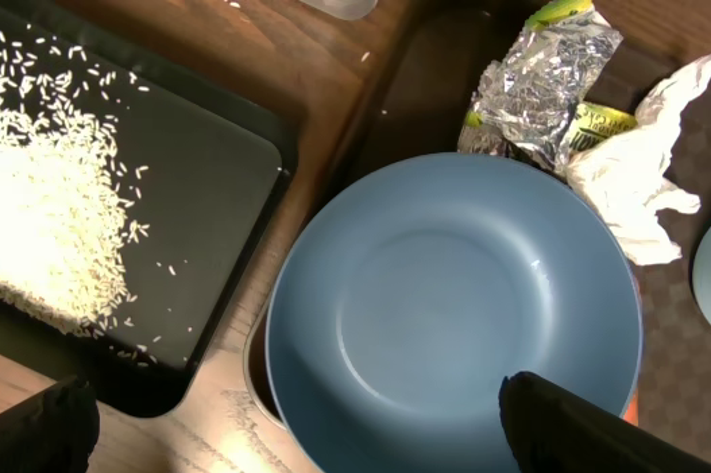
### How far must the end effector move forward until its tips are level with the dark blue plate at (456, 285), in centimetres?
16.7

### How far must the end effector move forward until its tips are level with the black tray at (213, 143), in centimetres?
20.0

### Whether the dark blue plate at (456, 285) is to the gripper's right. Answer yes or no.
yes

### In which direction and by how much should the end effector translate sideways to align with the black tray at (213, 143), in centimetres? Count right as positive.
-5.1

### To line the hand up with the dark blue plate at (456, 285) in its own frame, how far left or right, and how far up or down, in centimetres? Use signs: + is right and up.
10.2, -7.3

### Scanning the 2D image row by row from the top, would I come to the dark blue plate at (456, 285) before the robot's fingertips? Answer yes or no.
yes

